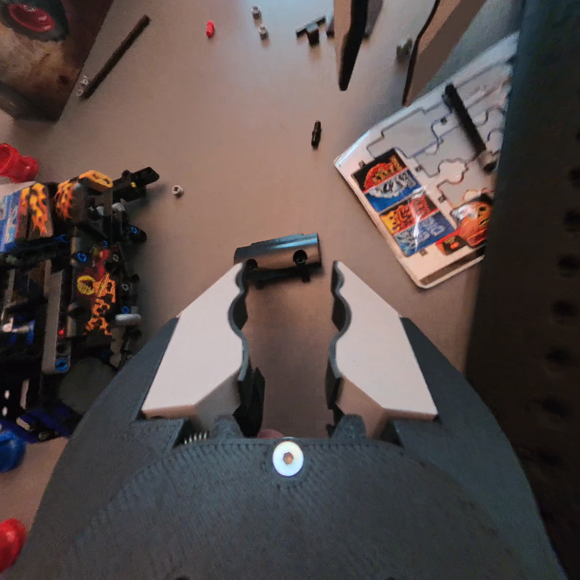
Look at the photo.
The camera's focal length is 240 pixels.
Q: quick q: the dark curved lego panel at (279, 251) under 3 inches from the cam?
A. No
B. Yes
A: A.
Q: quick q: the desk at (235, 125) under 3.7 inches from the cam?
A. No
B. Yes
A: A.
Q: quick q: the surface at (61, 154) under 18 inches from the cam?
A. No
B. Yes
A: B.
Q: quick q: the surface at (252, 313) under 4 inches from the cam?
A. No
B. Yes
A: A.
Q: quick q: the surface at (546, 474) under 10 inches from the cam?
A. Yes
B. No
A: A.
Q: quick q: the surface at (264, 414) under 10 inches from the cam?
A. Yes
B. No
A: A.
